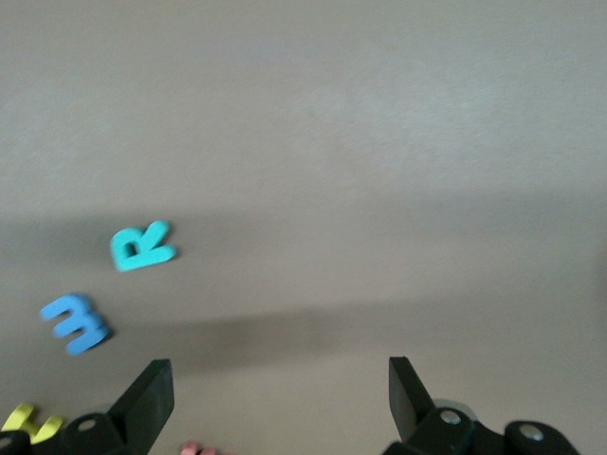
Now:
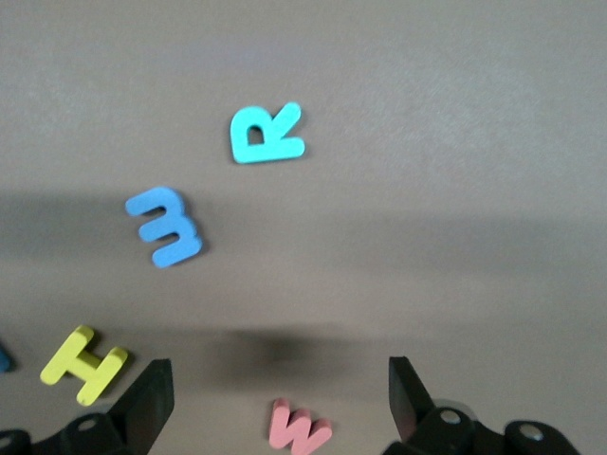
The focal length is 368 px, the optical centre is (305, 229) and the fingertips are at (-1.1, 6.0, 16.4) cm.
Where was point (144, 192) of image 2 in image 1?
[53, 302]
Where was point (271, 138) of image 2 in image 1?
[143, 250]
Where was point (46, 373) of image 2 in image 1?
out of view
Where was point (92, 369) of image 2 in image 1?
[33, 434]
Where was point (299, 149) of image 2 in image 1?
[166, 255]
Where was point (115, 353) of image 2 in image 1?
[50, 421]
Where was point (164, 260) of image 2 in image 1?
[76, 349]
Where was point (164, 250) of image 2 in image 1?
[75, 342]
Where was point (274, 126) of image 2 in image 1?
[145, 241]
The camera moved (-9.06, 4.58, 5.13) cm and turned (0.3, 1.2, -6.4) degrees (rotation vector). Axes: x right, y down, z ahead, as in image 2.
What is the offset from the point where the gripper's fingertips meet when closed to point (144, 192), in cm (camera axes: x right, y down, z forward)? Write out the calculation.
In image 1: (53, 302)
Lens distortion: small
Without the rotation = (53, 302) rotated by (-0.3, -1.2, 6.4) degrees = (34, 276)
Parallax in x = 34 − 144 = -110 px
Pixels from centre = 34 − 305 = -271 px
Depth = (focal length × move right − pixels from centre × move ahead) / parallax = (368 × (-9.06) − (-271) × 5.13) / (-110) = (-3334.08 − (-1390.23)) / (-110) = -1943.85 / (-110) = 17.7 cm
Right of the camera = (x − centre x) × depth / focal length = (144 − 305) × 17.7 / 368 = -7.7 cm
Down from the camera = (y − centre y) × depth / focal length = (192 − 229) × 17.7 / 368 = -1.8 cm
Offset = (right, down, depth) − fingertips = (-7.7, -1.8, 17.7) − (-1.1, 6.0, 16.4) = (-6.6, -7.8, 1.3) cm
Is that point where the fingertips would close? no
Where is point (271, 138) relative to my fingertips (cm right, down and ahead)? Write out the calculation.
In image 1: (143, 250)
Lens distortion: small
Without the rotation = (143, 250) rotated by (-0.3, -1.2, 6.4) degrees = (132, 233)
Parallax in x = 132 − 271 = -139 px
Pixels from centre = 132 − 305 = -173 px
Depth = (focal length × move right − pixels from centre × move ahead) / parallax = (368 × (-9.06) − (-173) × 5.13) / (-139) = (-3334.08 − (-887.49)) / (-139) = -2446.59 / (-139) = 17.6 cm
Right of the camera = (x − centre x) × depth / focal length = (271 − 305) × 17.6 / 368 = -1.6 cm
Down from the camera = (y − centre y) × depth / focal length = (138 − 229) × 17.6 / 368 = -4.4 cm
Offset = (right, down, depth) − fingertips = (-1.6, -4.4, 17.6) − (-1.1, 6.0, 16.4) = (-0.5, -10.4, 1.2) cm
Is that point where the fingertips would close? no
